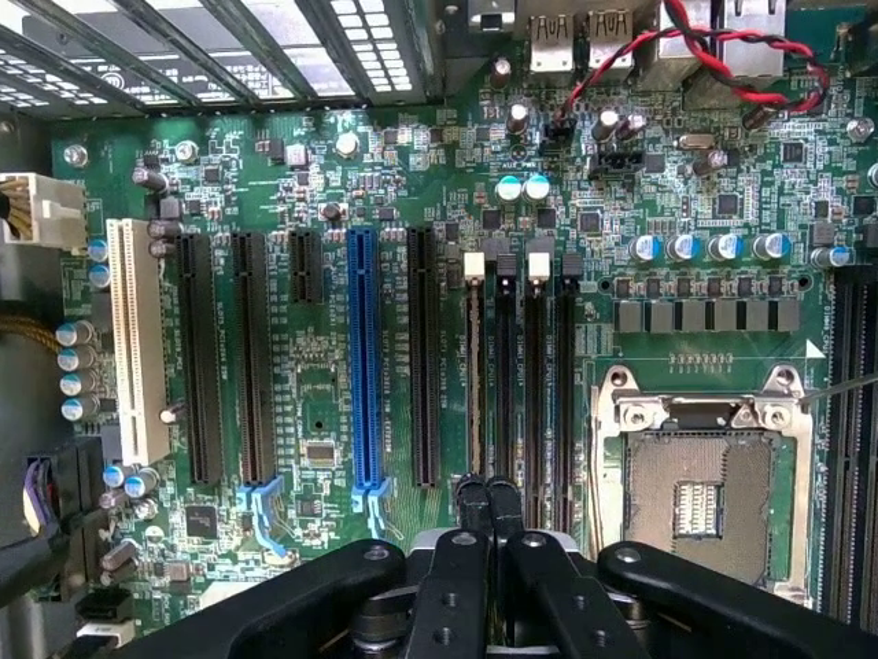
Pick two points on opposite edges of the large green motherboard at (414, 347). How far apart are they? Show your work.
Physical span ≈ 23.6 cm
Opposite edges: (163, 359), (831, 329)
Apparent span = √((831 − 163)² + (359 − 329)²) = 669 px
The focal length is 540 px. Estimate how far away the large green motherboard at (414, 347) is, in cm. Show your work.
Depth = focal length × physical span / apparent span = 540 × 23.6 / 669 = 19.0 cm
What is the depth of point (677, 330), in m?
0.183
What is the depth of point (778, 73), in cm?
15.0
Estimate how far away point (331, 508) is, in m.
0.200
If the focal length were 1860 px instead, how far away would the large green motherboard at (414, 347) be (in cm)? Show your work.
Depth = focal length × physical span / apparent span = 1860 × 23.6 / 669 = 65.6 cm
